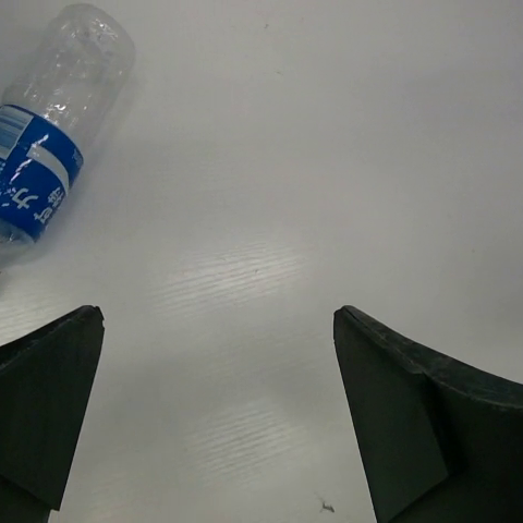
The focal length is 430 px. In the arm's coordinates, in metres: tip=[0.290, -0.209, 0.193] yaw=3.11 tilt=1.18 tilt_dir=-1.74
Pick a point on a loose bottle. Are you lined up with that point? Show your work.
Loose bottle: at (19, 174)
Going straight down, the gripper lands at: (149, 350)
Error right in the image ≈ -0.090 m
Error up in the image ≈ 0.095 m
Image right, in the arm's axes = (cos(yaw), sin(yaw)) = (cos(3.11), sin(3.11)) = (-1.000, 0.032)
Image up, in the arm's axes = (-sin(yaw), cos(yaw)) = (-0.032, -1.000)
Move = error right × image right + error up × image up = -0.090 × (-1.000, 0.032) + 0.095 × (-0.032, -1.000) = (0.087, -0.098) m
Goal = tip + move = (0.290, -0.209) + (0.087, -0.098) = (0.377, -0.307) m
Length of the move = √(0.087² + (-0.098)²) = 0.131 m
Lined up (within 0.02 m)? 0.131 ≥ 0.02, so no
